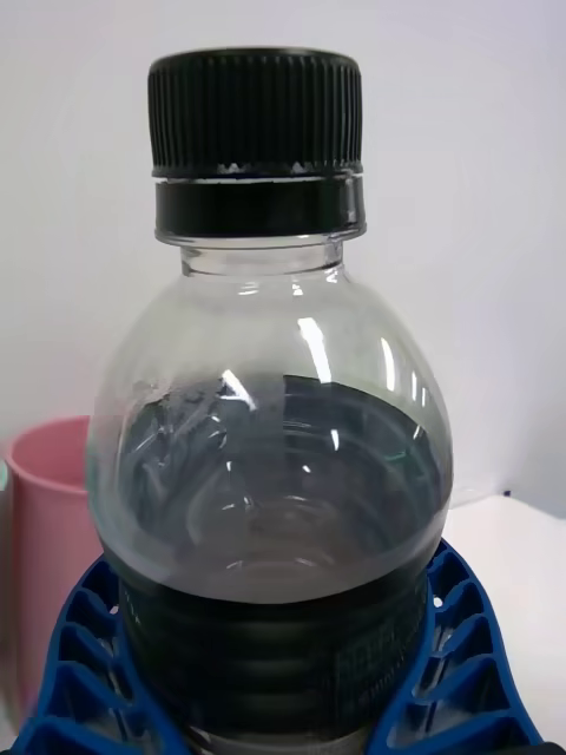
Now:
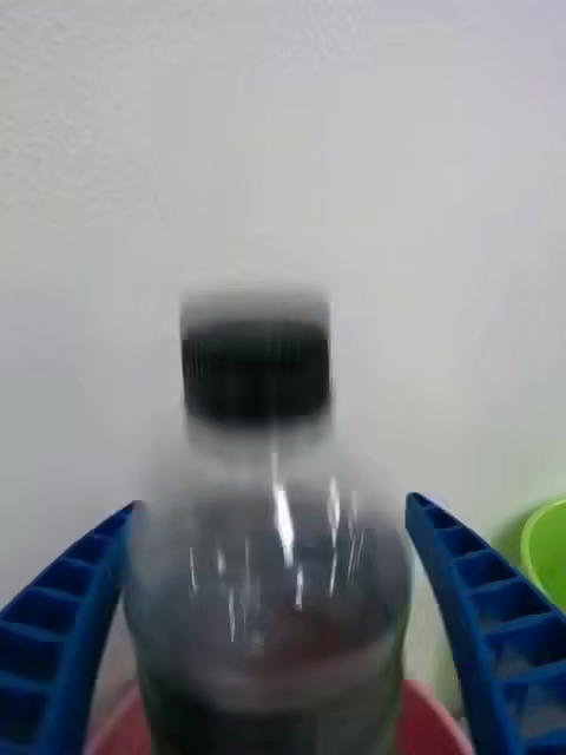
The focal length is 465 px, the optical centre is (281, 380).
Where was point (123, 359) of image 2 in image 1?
[89, 244]
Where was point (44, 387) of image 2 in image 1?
[54, 246]
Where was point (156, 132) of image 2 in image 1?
[120, 161]
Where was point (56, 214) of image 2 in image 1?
[76, 179]
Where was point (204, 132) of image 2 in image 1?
[138, 166]
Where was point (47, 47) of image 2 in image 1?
[87, 126]
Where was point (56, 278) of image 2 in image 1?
[70, 203]
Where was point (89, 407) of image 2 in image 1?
[70, 261]
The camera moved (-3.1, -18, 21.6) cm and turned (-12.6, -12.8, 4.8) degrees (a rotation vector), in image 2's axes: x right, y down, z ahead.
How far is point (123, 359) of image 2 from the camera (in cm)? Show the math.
Match in image 1: (89, 244)
Lens distortion: small
Corrected for the turn = (89, 244) rotated by (12.6, 12.8, -4.8) degrees = (176, 151)
Parallax in y = 151 − 359 = -208 px
Pixels from centre = 151 − 380 = -229 px
Depth = (focal length × move down − pixels from centre × move ahead) ÷ parallax = (465 × (-18) − (-229) × 21.6) ÷ (-208) = (-8370 − (-4946.4)) ÷ (-208) = -3423.6 ÷ (-208) = 16.5 cm
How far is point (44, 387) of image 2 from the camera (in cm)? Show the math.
Match in image 1: (54, 246)
Lens distortion: small
Corrected for the turn = (54, 246) rotated by (12.6, 12.8, -4.8) degrees = (144, 159)
Parallax in y = 159 − 387 = -228 px
Pixels from centre = 159 − 380 = -221 px
Depth = (focal length × move down − pixels from centre × move ahead) ÷ parallax = (465 × (-18) − (-221) × 21.6) ÷ (-228) = (-8370 − (-4773.6)) ÷ (-228) = -3596.4 ÷ (-228) = 15.8 cm
